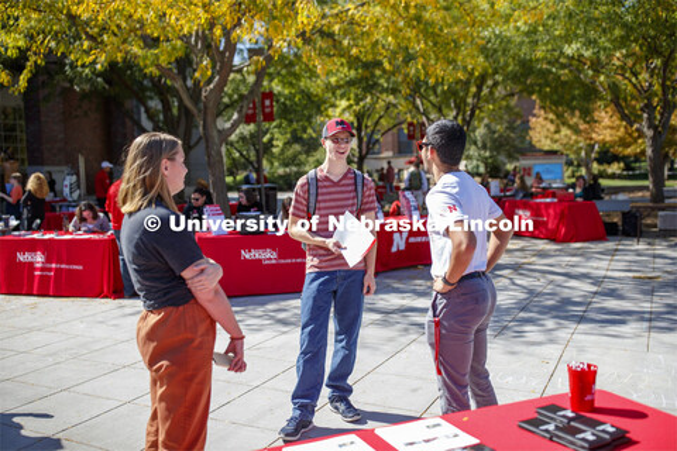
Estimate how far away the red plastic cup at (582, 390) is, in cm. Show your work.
Edge pixels: (582, 361), (582, 412)
True size ≈ 19.5 cm
Size in the image = 412 − 361 = 51 px
Focal length ≈ 600 px
Depth = focal length × true size / size in the image = 600 × 19.5 / 51 = 229.4 cm
